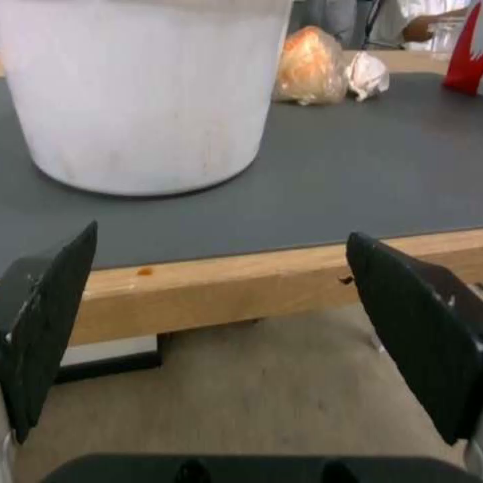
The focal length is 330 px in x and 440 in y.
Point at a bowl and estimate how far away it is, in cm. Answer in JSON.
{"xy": [143, 94], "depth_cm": 17.4}
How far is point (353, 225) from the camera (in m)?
0.20
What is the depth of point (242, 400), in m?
1.03
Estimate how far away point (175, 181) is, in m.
0.20
